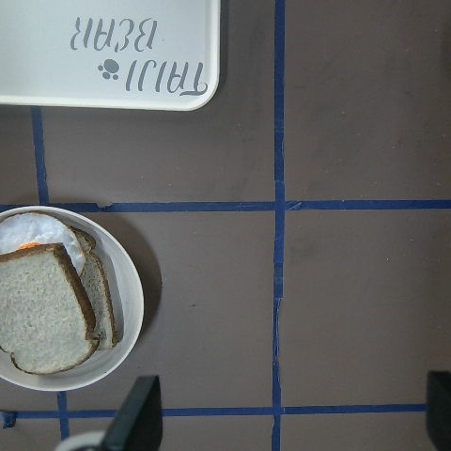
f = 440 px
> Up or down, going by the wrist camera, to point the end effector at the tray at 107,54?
up
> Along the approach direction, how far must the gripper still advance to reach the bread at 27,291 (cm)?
26.2 centimetres
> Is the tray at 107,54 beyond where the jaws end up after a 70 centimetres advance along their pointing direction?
no
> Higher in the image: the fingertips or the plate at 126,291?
the plate at 126,291
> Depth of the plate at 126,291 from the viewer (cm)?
47.0 centimetres
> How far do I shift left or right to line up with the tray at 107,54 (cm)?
left: 16.0 centimetres
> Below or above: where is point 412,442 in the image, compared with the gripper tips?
below
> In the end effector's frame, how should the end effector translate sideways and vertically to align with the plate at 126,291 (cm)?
left: 15.5 centimetres, down: 4.8 centimetres
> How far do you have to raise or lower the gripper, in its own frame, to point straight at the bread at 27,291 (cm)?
down: 3.6 centimetres
